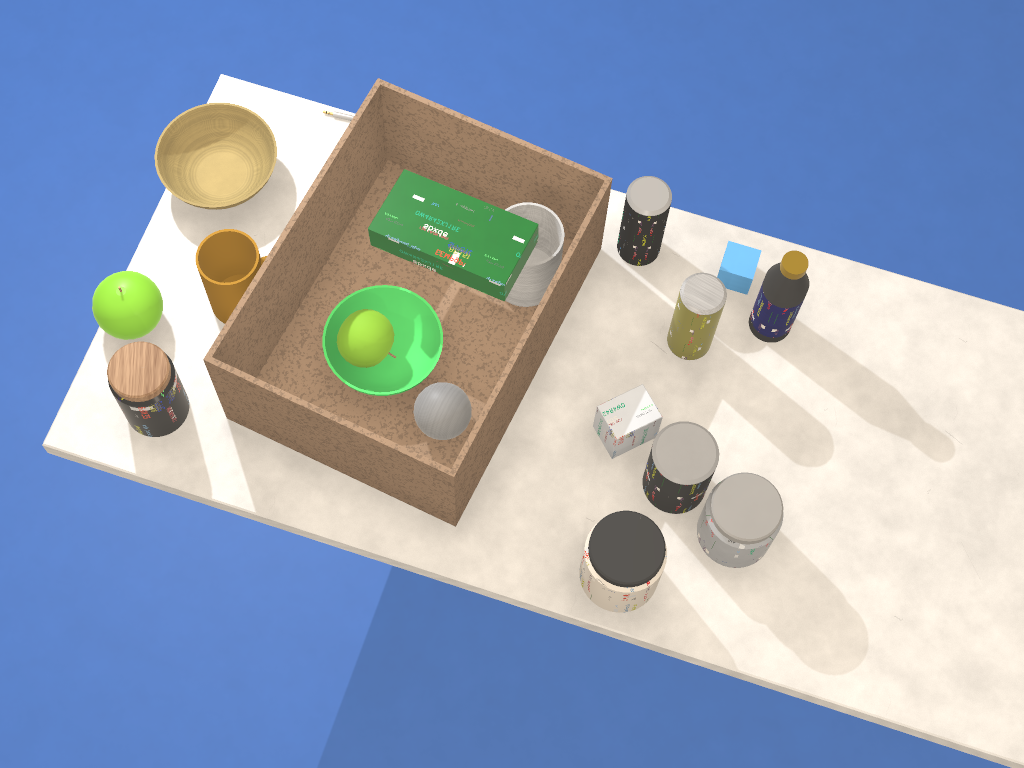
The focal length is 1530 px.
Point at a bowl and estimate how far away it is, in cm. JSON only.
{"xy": [216, 155], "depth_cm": 192.4}
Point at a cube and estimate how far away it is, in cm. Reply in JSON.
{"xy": [738, 267], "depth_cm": 183.7}
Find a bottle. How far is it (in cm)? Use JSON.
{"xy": [780, 298], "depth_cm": 174.1}
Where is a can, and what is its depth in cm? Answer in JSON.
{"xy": [644, 220], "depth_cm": 177.2}
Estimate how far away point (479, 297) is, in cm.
185.7
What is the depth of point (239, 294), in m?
1.760
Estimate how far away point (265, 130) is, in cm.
189.5
